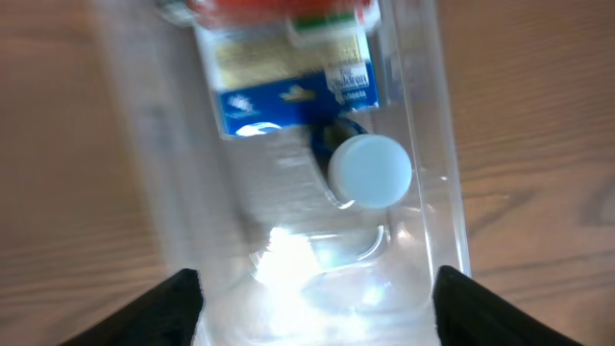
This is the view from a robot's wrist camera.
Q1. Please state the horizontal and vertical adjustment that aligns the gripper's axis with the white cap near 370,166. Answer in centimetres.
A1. Go 2.4 centimetres to the right and 2.2 centimetres up.

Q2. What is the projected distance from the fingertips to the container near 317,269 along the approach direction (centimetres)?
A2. About 11.7 centimetres along the axis.

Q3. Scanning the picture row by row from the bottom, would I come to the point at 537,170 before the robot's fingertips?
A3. No.

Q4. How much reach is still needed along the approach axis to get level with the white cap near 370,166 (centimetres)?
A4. Around 3.8 centimetres forward.

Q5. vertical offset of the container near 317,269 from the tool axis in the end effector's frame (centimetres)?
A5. It's 10.4 centimetres down.

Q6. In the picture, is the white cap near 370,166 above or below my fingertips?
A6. The white cap near 370,166 appears above the fingertips in the picture.

